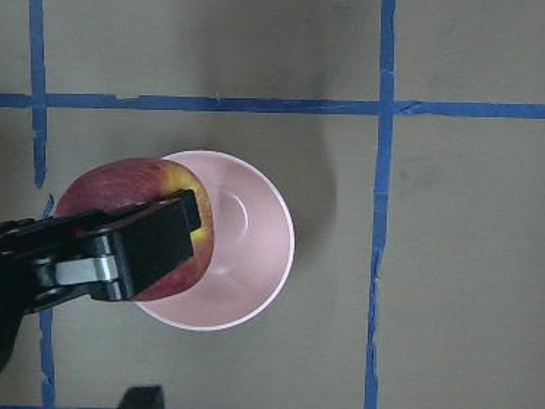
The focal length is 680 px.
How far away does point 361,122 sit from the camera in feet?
1.56

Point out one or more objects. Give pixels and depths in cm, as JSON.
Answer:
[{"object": "bowl", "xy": [242, 276], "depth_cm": 50.5}, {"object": "apple", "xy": [117, 188], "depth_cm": 34.5}]

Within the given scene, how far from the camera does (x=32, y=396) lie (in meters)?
0.54

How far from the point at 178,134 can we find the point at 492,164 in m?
0.23

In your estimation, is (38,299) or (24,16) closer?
(38,299)

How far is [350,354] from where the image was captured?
0.52 meters

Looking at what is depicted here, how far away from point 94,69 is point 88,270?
0.822 feet

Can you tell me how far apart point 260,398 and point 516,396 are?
0.636 ft

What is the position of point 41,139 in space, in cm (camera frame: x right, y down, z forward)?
(-16.4, -4.6, 49.3)

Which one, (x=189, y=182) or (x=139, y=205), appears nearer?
(x=139, y=205)

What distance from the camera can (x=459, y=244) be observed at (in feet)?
1.61

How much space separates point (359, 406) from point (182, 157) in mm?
234

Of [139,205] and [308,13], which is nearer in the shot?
[139,205]

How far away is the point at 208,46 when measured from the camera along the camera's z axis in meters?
0.47

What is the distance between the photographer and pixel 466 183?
1.572 ft

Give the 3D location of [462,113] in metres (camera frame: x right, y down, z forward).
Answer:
(0.133, -0.064, 0.468)

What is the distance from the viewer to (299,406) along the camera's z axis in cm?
52.9

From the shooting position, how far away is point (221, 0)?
0.46 metres
